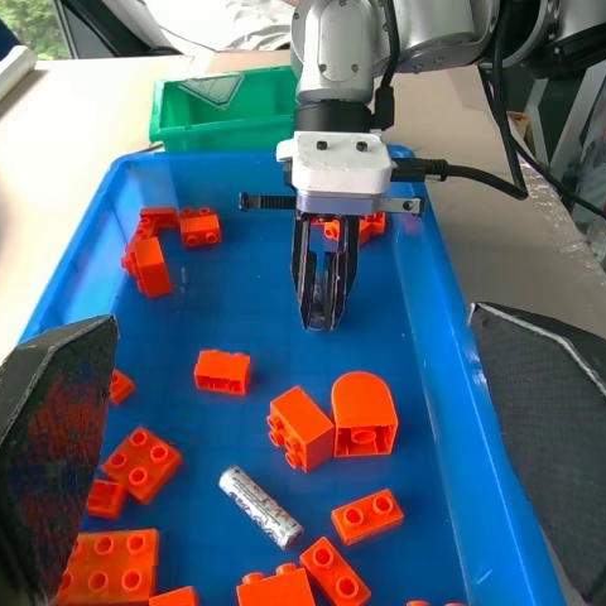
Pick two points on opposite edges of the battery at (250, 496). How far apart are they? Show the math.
Actual span ≈ 4.4 cm
Edge pixels: (225, 471), (294, 541)
Span in pixels = √((294 − 225)² + (541 − 471)²) = 98 px
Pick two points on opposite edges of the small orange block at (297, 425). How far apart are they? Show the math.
Actual span ≈ 3.9 cm
Edge pixels: (276, 399), (325, 461)
Span in pixels = √((325 − 276)² + (461 − 399)²) = 79 px
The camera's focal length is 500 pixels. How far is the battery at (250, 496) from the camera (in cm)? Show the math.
Depth = focal length × actual span / span in pixels = 500 × 4.4 / 98 = 22.4 cm
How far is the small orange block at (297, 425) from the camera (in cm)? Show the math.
Depth = focal length × actual span / span in pixels = 500 × 3.9 / 79 = 24.7 cm
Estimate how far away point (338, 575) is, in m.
0.20
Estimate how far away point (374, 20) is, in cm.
28.2
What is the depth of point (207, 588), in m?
0.21
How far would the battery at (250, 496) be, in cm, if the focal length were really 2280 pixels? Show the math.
Depth = focal length × actual span / span in pixels = 2280 × 4.4 / 98 = 102.4 cm
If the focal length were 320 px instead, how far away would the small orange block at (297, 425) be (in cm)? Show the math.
Depth = focal length × actual span / span in pixels = 320 × 3.9 / 79 = 15.8 cm
